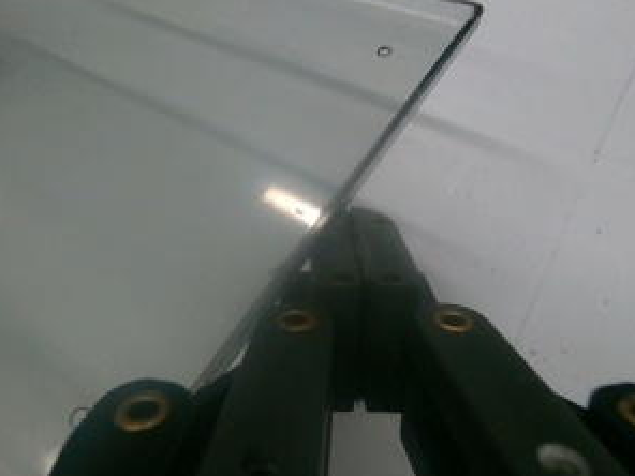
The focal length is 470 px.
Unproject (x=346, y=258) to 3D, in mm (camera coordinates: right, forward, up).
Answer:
(5, 87, -4)

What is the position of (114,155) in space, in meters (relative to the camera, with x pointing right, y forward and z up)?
(-0.070, 0.160, 0.029)

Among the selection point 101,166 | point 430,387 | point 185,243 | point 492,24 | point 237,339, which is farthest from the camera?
point 492,24

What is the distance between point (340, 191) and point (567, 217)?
66mm

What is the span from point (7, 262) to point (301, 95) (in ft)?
0.362

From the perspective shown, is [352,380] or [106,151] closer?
[352,380]

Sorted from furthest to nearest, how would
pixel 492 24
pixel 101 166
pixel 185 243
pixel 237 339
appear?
pixel 492 24 → pixel 101 166 → pixel 185 243 → pixel 237 339

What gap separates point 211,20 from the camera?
0.670 feet

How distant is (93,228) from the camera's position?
14.2 centimetres

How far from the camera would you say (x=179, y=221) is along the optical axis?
137mm

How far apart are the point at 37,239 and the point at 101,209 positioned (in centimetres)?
2.1

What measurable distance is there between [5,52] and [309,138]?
148 mm

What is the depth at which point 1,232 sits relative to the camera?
5.63 inches

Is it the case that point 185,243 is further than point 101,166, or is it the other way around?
point 101,166

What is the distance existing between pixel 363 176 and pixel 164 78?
0.315 feet

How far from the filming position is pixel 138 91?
0.179 metres

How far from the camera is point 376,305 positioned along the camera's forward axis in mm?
75

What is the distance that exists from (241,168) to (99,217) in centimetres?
4.7

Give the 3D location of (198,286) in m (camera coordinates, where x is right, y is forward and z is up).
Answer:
(-0.029, 0.115, -0.012)

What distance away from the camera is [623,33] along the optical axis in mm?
183

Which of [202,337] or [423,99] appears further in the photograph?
[423,99]

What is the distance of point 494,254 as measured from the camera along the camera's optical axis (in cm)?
13.0

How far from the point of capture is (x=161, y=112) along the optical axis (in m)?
0.171
